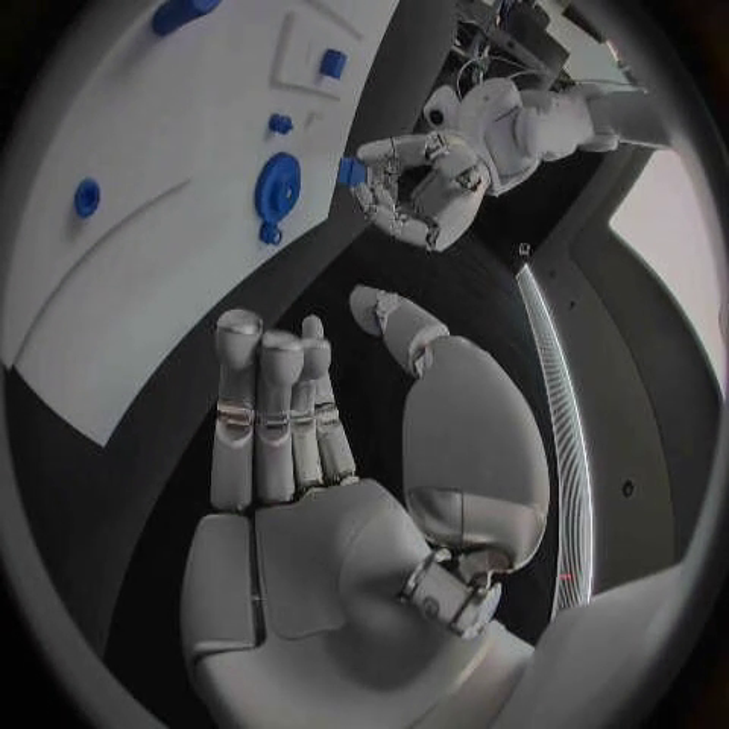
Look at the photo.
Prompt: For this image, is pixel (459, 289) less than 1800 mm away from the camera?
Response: yep

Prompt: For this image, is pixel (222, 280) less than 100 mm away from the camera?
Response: nope

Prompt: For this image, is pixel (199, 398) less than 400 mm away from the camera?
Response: yep

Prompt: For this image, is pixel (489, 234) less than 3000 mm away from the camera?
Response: yep

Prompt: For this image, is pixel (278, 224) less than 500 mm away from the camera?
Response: yep

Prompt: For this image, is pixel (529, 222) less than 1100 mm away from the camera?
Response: nope

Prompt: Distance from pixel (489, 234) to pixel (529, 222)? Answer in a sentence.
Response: The real-world distance between pixel (529, 222) and pixel (489, 234) is approximately 464 mm.

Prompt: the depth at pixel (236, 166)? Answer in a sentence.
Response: Along the camera's viewing axis, pixel (236, 166) is 116 mm out.

